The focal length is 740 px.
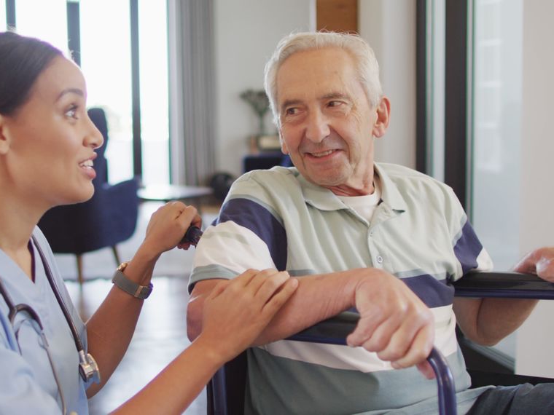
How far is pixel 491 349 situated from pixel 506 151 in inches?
31.1

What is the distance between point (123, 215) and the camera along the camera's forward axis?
494 centimetres

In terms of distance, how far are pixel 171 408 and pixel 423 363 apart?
350mm

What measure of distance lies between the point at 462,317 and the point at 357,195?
39cm

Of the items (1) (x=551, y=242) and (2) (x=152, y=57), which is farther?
(2) (x=152, y=57)

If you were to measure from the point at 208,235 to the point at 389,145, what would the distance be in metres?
2.07

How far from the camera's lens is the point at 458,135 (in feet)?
9.91

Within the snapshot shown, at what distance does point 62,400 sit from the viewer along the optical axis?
1074 mm

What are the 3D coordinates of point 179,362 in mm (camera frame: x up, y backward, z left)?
(-220, -1038, 138)

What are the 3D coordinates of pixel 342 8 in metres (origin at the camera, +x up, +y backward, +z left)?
(0.89, -3.30, -0.29)

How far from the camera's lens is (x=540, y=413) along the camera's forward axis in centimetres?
132

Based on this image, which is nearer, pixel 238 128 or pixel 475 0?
pixel 475 0

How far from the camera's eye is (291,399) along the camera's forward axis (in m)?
1.36

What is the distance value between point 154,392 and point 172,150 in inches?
343

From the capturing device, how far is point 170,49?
30.6 ft

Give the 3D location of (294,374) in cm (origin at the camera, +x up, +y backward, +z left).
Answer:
(-31, -137, -3)

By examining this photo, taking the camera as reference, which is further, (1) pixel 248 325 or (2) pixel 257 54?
(2) pixel 257 54

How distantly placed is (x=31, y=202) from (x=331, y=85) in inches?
26.0

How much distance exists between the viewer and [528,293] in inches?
56.5

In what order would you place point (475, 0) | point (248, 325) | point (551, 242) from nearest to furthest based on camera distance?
1. point (248, 325)
2. point (551, 242)
3. point (475, 0)

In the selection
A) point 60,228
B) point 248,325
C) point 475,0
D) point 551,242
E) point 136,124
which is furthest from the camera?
point 136,124

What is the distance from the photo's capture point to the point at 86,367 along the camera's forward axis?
1.22 m

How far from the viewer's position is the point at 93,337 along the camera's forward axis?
4.70 feet
